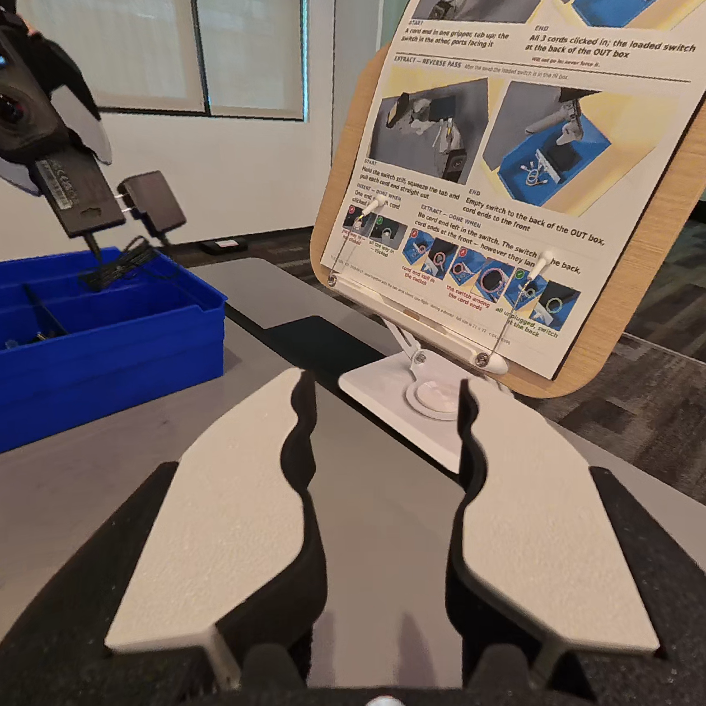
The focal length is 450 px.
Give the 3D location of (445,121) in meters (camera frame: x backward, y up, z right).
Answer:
(-0.418, 0.195, 0.084)

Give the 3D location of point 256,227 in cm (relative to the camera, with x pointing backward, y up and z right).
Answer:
(-352.3, 86.7, -67.0)

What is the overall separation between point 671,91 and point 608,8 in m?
0.09

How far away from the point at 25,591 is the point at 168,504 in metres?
0.34

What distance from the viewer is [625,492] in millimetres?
79

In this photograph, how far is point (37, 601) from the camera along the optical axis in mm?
64

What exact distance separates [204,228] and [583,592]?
3.46m

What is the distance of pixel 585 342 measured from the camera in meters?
0.32

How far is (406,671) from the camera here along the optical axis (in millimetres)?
270

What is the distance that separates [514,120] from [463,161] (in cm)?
4.9

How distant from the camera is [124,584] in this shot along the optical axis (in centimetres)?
6.5

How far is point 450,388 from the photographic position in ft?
1.81

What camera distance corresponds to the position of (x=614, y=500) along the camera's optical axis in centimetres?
7.7

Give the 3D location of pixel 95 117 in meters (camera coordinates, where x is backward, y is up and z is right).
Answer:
(-0.433, 0.191, -0.212)

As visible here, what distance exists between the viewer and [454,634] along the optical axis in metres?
0.29

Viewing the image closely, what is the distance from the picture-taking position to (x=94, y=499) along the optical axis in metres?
0.39
